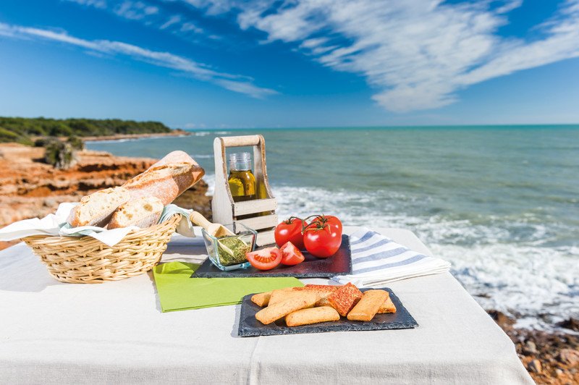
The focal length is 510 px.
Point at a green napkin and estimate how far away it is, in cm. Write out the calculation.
Position in the image: (208, 288)
Edges: (157, 286), (302, 285)
Apparent size = √((302 − 157)² + (286 − 285)²) = 145 px
Actual size ≈ 26.6 cm
Distance = focal length × actual size / apparent size = 510 × 26.6 / 145 = 93.6 cm
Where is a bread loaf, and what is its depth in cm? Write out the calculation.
Position in the image: (165, 181)
Edges: (123, 187), (204, 171)
Apparent size = √((204 − 123)² + (187 − 171)²) = 83 px
Actual size ≈ 19.4 cm
Distance = focal length × actual size / apparent size = 510 × 19.4 / 83 = 119.2 cm
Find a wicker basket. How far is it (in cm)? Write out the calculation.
Position in the image: (102, 255)
Edges: (43, 261), (166, 247)
Apparent size = √((166 − 43)² + (261 − 247)²) = 124 px
Actual size ≈ 23.4 cm
Distance = focal length × actual size / apparent size = 510 × 23.4 / 124 = 96.2 cm
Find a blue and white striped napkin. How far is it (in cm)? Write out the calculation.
Position in the image: (386, 261)
Edges: (352, 258), (449, 265)
Apparent size = √((449 − 352)² + (265 − 258)²) = 97 px
Actual size ≈ 19.6 cm
Distance = focal length × actual size / apparent size = 510 × 19.6 / 97 = 103.1 cm
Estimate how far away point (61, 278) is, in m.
0.98
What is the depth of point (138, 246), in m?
0.99
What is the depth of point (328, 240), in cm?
108.4
